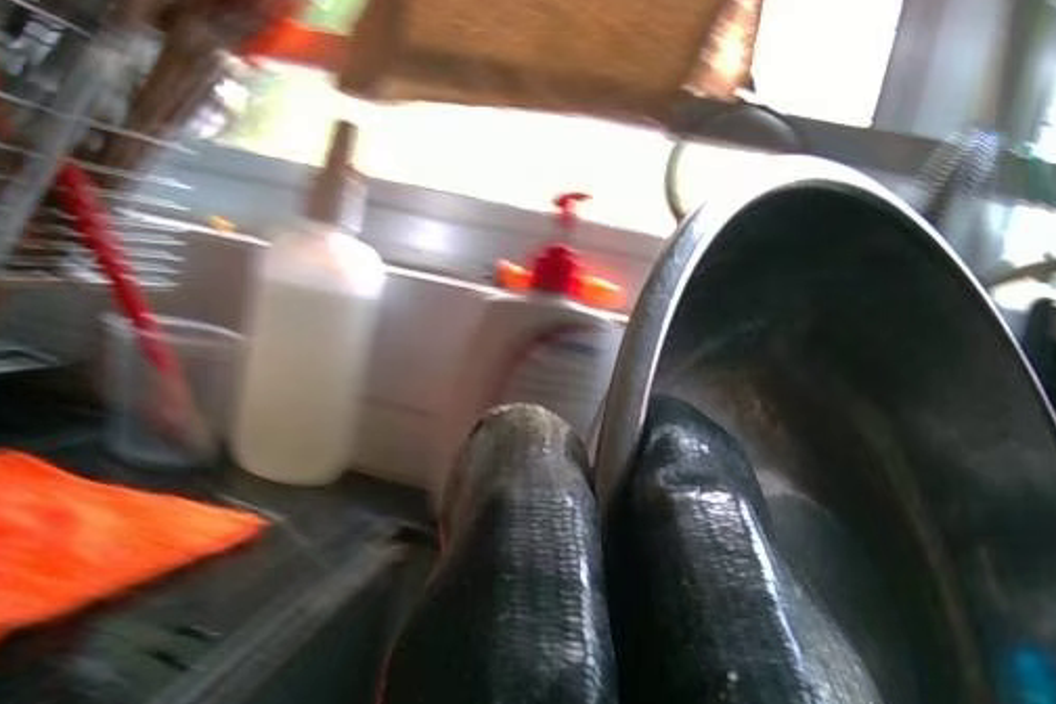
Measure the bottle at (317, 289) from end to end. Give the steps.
True size ≈ 20.5 cm
Edge pixels: (281, 482), (349, 122)
Size in the image = √((349 - 281)² + (482 - 122)²) = 366 px
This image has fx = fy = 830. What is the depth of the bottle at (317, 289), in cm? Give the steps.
Distance from the camera = focal length × true size / size in the image = 830 × 20.5 / 366 = 46.5 cm
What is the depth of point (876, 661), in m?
0.192
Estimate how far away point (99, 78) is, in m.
0.404
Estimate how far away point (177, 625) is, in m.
0.297
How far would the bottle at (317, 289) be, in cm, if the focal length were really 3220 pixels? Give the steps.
Distance from the camera = focal length × true size / size in the image = 3220 × 20.5 / 366 = 180.4 cm
